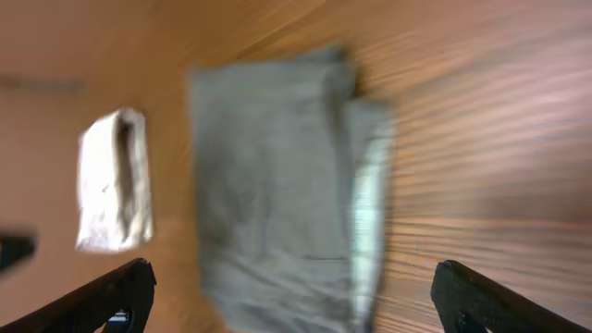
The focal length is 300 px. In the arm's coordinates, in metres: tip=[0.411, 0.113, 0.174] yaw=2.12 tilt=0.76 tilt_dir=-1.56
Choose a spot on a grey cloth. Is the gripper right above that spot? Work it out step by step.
Grey cloth: at (282, 130)
Spot straight below the gripper: (441, 197)
Offset right in the image ≈ -0.152 m
Offset up in the image ≈ 0.056 m
Image right, in the arm's axes = (cos(yaw), sin(yaw)) = (cos(2.12), sin(2.12)) = (-0.522, 0.853)
Image up, in the arm's axes = (-sin(yaw), cos(yaw)) = (-0.853, -0.522)
Move = offset right × image right + offset up × image up = -0.152 × (-0.522, 0.853) + 0.056 × (-0.853, -0.522) = (0.032, -0.159) m
Goal = tip + move = (0.411, 0.113) + (0.032, -0.159) = (0.443, -0.046) m
Length of the move = √(0.032² + (-0.159)²) = 0.162 m
Lined up (within 0.02 m)? 0.162 ≥ 0.02, so no
